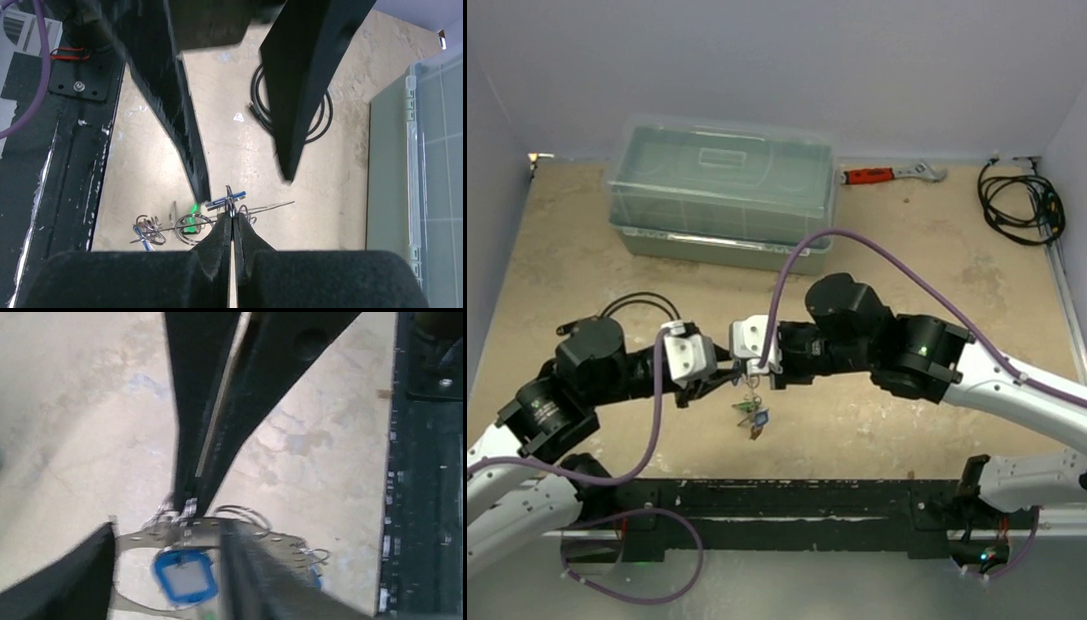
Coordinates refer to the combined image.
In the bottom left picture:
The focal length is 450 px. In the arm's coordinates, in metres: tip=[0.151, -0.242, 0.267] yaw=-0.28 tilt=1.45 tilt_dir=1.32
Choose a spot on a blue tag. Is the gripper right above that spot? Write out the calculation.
Blue tag: at (186, 575)
Where the gripper would land: (185, 547)
Offset right in the image ~ -0.002 m
Offset up in the image ~ -0.007 m
Image right, in the arm's axes = (cos(yaw), sin(yaw)) = (cos(-0.28), sin(-0.28)) = (0.961, -0.276)
Image up, in the arm's axes = (-sin(yaw), cos(yaw)) = (0.276, 0.961)
Move = offset right * image right + offset up * image up = -0.002 * (0.961, -0.276) + (-0.007) * (0.276, 0.961) = (-0.004, -0.006) m
New position = tip + move = (0.151, -0.242) + (-0.004, -0.006) = (0.147, -0.248) m
Length of the move = sqrt((-0.004)**2 + (-0.006)**2) = 0.007 m
Lined up (within 0.02 m)? 0.007 < 0.02, so yes
